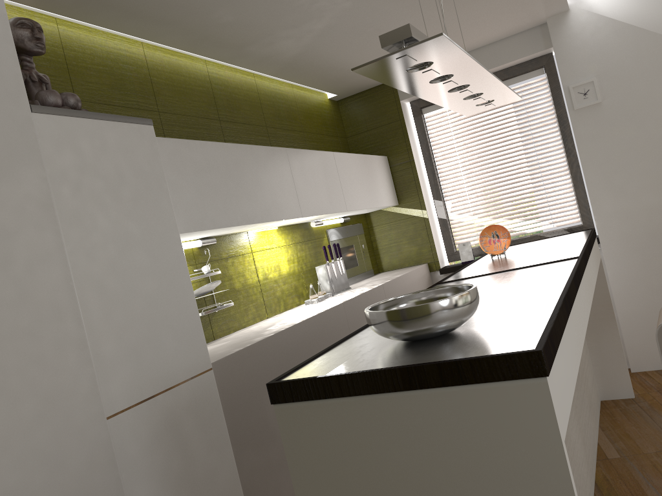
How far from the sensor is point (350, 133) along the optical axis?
5.10 metres

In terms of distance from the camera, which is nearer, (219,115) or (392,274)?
(219,115)

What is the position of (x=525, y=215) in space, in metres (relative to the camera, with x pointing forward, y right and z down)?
(4.70, 1.59, -0.27)

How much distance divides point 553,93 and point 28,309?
408 centimetres

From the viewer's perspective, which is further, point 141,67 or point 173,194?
point 141,67

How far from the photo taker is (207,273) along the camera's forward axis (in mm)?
2996

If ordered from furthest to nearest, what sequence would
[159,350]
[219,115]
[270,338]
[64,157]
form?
[219,115]
[270,338]
[159,350]
[64,157]

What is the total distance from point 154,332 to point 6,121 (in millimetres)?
834

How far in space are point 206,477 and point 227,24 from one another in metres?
2.18

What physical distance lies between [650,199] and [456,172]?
4.91ft

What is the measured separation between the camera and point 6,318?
1590 mm

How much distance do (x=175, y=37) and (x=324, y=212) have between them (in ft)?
4.50

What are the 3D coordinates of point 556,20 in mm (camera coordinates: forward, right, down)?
(4162, 1635, -1650)

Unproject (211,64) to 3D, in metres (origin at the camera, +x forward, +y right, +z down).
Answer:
(3.53, -0.73, -1.13)

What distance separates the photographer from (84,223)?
1.89 meters

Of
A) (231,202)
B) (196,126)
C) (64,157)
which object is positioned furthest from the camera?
(196,126)

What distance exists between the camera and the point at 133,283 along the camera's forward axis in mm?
2017

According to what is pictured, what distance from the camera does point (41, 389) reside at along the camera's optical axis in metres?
1.64

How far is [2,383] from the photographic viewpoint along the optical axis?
5.07 feet

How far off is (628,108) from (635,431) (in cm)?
220

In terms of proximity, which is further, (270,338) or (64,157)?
(270,338)

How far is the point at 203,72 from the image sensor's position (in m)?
3.44

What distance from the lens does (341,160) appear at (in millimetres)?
4097
